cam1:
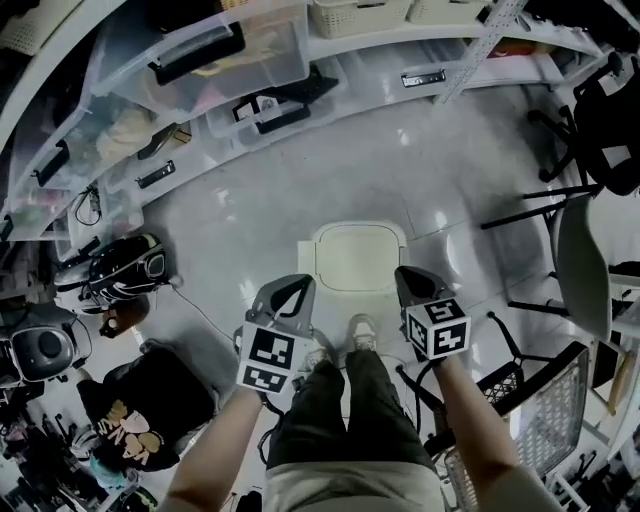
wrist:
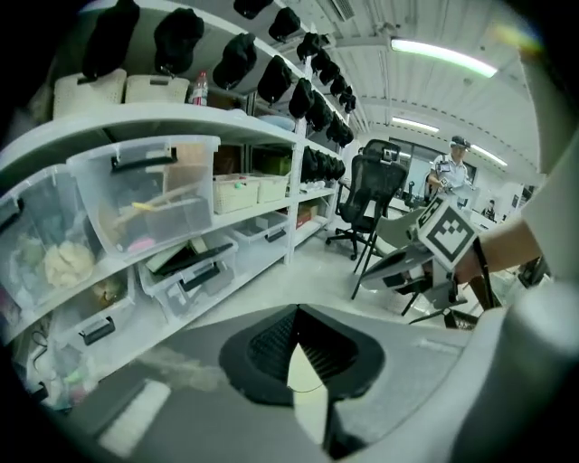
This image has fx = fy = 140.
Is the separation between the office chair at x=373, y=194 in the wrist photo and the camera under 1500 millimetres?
Yes
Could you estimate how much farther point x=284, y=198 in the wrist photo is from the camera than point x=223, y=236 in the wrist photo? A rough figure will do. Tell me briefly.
By about 263 millimetres.
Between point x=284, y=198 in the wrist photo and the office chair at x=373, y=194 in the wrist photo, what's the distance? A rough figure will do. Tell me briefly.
Close to 788 millimetres.
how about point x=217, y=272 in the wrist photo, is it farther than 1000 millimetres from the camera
No
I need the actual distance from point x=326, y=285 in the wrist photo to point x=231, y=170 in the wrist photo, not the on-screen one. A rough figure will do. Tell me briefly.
About 1309 millimetres apart.
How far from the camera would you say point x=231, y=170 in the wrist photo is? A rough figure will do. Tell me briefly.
1117 millimetres or so.
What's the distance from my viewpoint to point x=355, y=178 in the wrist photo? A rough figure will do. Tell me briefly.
Somewhere near 1085 millimetres.
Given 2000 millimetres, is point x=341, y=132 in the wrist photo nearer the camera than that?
Yes
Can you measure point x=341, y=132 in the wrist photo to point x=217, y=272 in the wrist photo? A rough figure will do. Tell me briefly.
Around 1479 millimetres, point to point.
